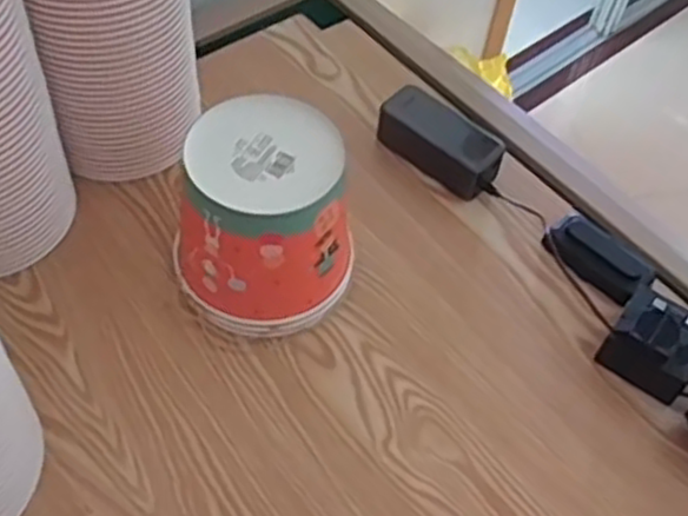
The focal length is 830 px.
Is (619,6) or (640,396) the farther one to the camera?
(619,6)

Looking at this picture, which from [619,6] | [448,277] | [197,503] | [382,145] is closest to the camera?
[197,503]

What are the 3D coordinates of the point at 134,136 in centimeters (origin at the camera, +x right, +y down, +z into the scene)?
(-20.2, -11.8, 80.0)

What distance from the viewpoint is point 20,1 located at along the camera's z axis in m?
0.647

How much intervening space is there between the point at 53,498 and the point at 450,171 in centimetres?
47.7

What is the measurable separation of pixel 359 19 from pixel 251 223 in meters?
0.469

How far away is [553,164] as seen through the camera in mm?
894

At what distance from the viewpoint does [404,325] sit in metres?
0.760

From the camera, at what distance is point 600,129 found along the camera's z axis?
7.041 ft

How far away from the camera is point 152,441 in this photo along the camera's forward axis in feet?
2.224

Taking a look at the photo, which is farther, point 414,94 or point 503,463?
point 414,94

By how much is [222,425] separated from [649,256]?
459mm

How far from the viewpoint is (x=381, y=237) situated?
2.682 ft

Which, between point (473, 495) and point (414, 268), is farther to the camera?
point (414, 268)

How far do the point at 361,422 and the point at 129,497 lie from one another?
196mm

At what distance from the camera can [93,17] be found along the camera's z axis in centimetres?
69.4

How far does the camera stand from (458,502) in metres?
0.670

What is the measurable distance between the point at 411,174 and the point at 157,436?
37.2 cm

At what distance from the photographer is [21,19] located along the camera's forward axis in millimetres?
653

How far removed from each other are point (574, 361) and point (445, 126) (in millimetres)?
262

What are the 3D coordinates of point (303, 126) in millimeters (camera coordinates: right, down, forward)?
(-34, -109, 690)

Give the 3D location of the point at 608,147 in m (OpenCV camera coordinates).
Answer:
(0.688, -0.287, 2.162)

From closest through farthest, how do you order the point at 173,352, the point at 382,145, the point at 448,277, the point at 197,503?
the point at 197,503 → the point at 173,352 → the point at 448,277 → the point at 382,145
